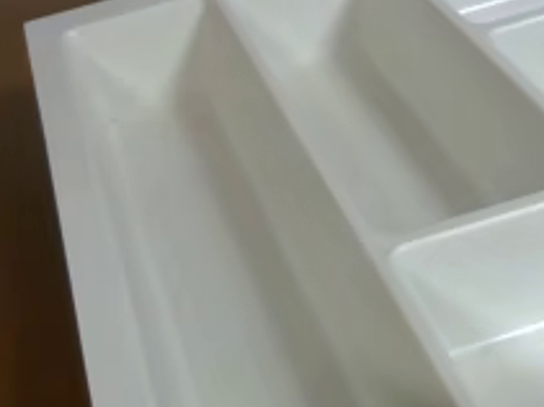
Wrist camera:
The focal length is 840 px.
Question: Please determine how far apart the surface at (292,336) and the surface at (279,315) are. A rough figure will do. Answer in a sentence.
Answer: As the crow flies, the surface at (292,336) to the surface at (279,315) is 1 centimetre.

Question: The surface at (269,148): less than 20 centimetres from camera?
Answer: No.

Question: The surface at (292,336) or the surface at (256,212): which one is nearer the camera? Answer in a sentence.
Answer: Weighing the surface at (292,336) against the surface at (256,212) for camera distance, the nearer is the surface at (292,336).

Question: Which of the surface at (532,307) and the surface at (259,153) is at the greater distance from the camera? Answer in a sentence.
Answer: Depth comparison of the surface at (532,307) and the surface at (259,153): the farther is the surface at (259,153).

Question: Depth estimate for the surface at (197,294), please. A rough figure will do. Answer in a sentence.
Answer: The distance from the camera to the surface at (197,294) is 32 centimetres.

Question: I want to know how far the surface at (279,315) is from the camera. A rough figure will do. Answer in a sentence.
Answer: The image puts the surface at (279,315) at a depth of 30 centimetres.

